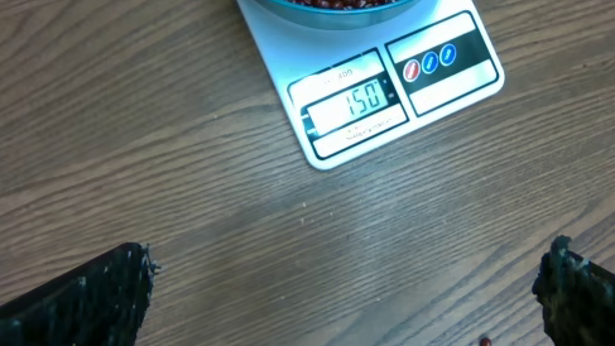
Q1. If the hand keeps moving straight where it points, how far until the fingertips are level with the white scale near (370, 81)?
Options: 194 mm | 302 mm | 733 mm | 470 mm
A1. 194 mm

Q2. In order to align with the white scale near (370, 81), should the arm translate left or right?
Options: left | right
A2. right

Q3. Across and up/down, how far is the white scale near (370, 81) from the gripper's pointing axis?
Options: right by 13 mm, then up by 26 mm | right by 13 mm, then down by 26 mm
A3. right by 13 mm, then down by 26 mm

